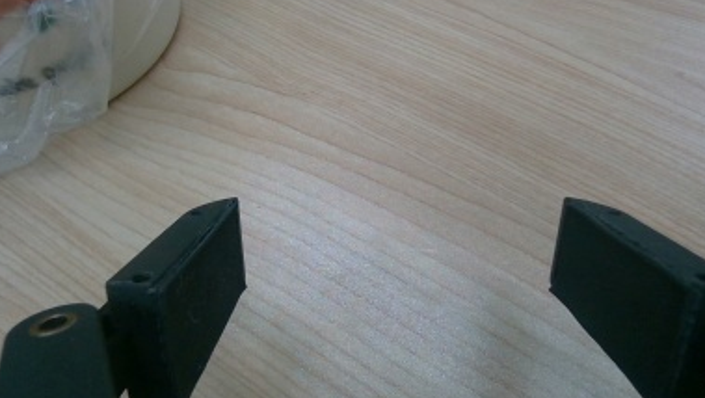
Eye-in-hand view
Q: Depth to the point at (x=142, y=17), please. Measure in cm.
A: 16.5
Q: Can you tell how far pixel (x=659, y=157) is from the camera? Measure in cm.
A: 14.4
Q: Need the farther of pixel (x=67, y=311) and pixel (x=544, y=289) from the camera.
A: pixel (x=544, y=289)
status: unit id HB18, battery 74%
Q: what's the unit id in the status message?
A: the unit id is HB18.
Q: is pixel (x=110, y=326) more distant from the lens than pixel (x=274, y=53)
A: nope
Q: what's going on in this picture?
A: a gripper's two open jaws are over a wood-grain surface, with a clear plastic bag and a pale rounded object partly in view in a corner.
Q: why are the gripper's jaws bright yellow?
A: they're not, they're black
